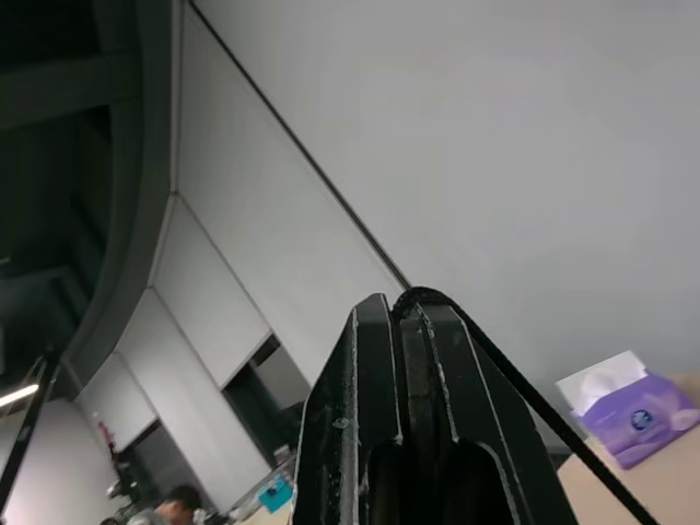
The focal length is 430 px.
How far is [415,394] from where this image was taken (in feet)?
0.23

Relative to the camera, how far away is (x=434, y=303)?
8.5cm

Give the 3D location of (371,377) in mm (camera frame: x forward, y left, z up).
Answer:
(67, -4, -18)

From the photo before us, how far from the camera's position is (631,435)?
52.3cm

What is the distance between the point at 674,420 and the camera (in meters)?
0.51

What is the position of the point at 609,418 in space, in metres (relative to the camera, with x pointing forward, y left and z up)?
(0.540, -0.334, -0.197)

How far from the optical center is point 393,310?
91 millimetres

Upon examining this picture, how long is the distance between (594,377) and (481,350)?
0.64 m

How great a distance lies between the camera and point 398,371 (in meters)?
0.07

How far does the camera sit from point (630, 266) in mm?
822

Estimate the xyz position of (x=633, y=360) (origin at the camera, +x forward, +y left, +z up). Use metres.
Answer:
(0.587, -0.396, -0.134)

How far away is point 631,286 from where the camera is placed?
82.9 cm

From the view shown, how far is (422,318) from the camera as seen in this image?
81mm
